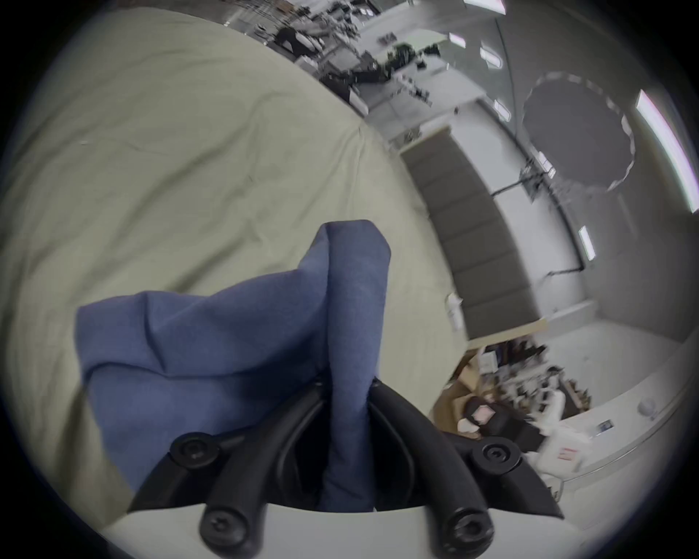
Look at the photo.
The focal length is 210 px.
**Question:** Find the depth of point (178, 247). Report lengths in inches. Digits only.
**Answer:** 4.7

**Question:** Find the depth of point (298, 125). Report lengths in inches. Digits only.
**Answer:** 12.5

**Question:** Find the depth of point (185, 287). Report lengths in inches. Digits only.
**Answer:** 4.7

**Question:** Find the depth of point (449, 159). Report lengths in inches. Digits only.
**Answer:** 35.0

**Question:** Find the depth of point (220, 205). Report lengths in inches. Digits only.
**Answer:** 6.2

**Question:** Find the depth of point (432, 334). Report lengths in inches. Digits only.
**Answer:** 18.6

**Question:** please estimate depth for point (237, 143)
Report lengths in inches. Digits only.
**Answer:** 7.5

